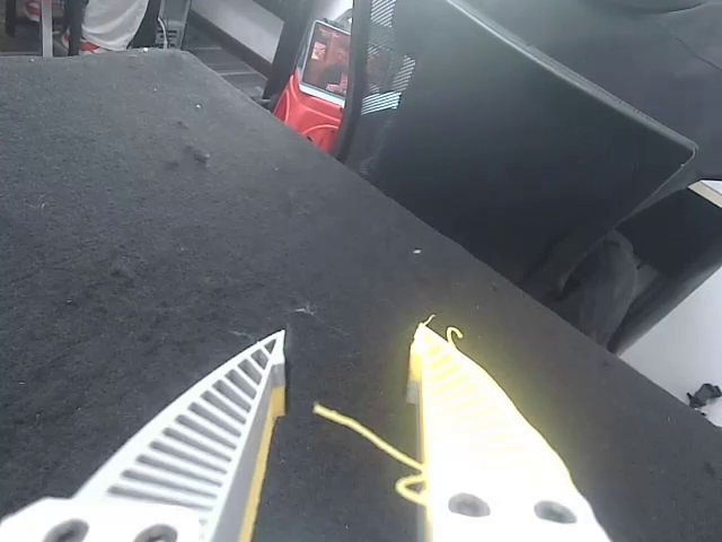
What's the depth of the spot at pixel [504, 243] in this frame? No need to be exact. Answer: That's 67 centimeters.
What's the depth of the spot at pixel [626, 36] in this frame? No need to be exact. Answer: That's 51 centimeters.
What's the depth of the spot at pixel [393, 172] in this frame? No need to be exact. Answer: That's 68 centimeters.
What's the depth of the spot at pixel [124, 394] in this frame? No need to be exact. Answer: That's 26 centimeters.
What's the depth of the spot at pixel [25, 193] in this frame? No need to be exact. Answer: That's 33 centimeters.
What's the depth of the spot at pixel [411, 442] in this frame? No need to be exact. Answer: That's 30 centimeters.
